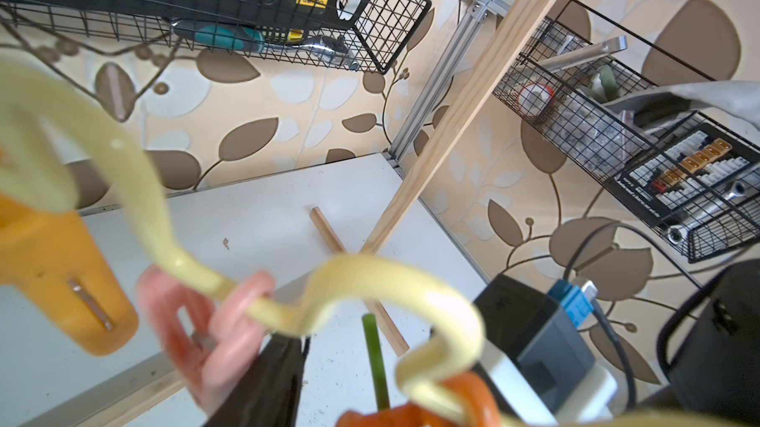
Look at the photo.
### how far left or right do the fingers have to go to be in line with the orange clothespin at (x=465, y=386)
(A) right 2.3 cm
(B) left 2.3 cm
A

